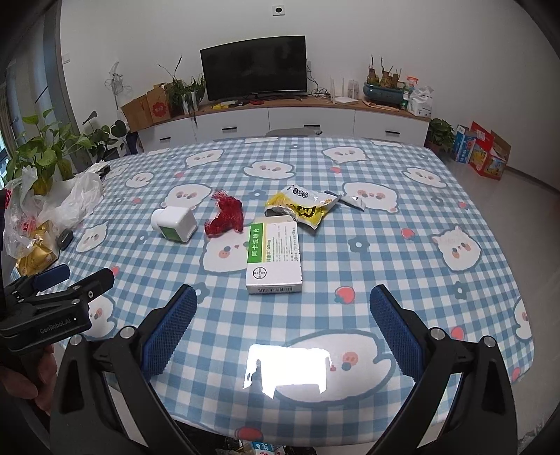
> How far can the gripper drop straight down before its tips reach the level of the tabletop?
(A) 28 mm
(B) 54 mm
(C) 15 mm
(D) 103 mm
D
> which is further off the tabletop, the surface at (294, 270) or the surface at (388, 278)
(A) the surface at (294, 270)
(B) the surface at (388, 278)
A
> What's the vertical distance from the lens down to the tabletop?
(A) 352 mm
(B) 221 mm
B
